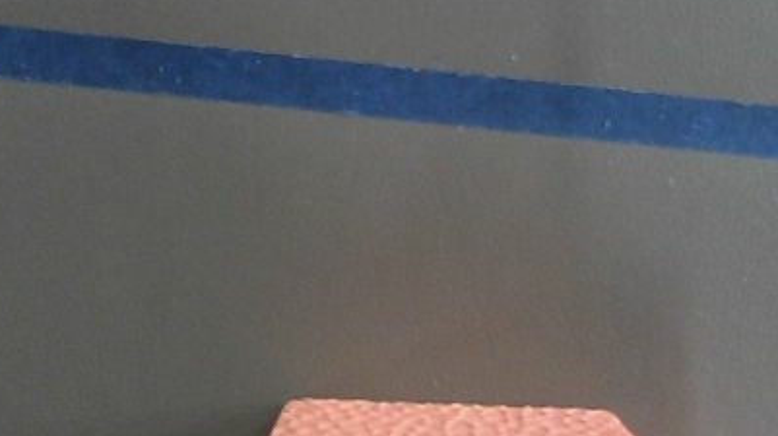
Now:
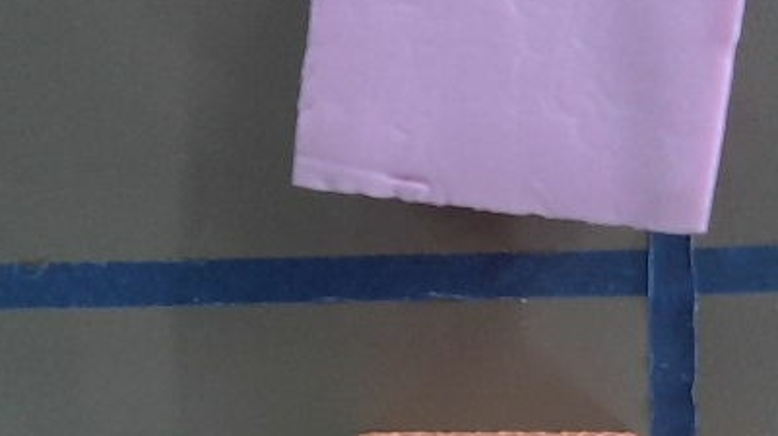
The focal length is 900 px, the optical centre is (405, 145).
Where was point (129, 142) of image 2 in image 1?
out of view
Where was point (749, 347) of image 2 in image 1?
out of view
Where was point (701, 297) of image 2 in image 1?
out of view
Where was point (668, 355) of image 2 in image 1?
out of view
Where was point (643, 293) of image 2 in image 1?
out of view
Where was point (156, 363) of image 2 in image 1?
out of view
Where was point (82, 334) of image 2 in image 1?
out of view
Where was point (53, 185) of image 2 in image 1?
out of view
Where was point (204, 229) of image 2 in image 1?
out of view
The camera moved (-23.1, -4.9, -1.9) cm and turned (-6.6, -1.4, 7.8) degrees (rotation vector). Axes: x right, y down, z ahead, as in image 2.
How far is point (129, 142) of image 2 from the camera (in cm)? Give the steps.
Same point in image 1: out of view, so can't triangulate
Depth ≈ 18.7 cm
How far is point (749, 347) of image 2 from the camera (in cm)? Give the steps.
Same point in image 1: out of view, so can't triangulate
Depth ≈ 18.6 cm
